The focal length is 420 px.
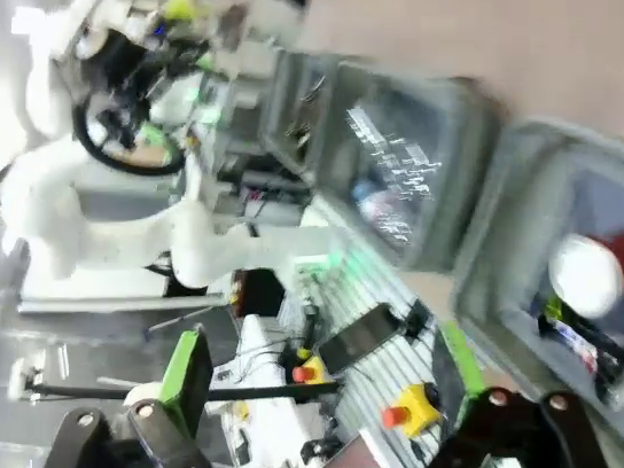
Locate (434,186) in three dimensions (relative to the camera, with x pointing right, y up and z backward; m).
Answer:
(0.128, 0.050, -0.419)

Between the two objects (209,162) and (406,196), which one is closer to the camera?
(406,196)

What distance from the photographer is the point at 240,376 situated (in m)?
1.246

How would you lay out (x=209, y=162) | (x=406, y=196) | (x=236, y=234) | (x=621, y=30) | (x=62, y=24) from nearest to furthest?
(x=621, y=30), (x=62, y=24), (x=406, y=196), (x=236, y=234), (x=209, y=162)

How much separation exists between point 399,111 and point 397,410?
500mm

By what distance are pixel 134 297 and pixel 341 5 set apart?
3406 millimetres

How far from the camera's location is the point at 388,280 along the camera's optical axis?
2.818 ft

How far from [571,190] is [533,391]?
0.194m

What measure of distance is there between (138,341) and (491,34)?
145.14 inches

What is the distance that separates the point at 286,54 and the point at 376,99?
1.104ft

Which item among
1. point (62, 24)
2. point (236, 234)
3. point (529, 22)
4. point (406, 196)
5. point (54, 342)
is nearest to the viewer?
point (62, 24)

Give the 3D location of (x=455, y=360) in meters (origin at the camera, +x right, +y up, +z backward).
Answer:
(0.043, -0.038, -0.116)

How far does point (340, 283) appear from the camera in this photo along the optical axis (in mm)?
1025

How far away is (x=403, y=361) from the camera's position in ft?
2.581

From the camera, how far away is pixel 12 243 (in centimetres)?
354.0

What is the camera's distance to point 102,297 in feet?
11.199

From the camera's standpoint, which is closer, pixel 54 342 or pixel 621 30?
pixel 621 30

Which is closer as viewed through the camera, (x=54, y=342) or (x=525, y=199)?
(x=525, y=199)

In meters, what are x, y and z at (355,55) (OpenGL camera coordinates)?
(0.084, 0.346, -0.751)

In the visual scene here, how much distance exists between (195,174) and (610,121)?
2359 mm

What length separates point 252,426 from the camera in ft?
3.811

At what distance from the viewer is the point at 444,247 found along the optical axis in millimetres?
461

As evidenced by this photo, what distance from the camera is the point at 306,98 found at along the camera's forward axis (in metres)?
0.894
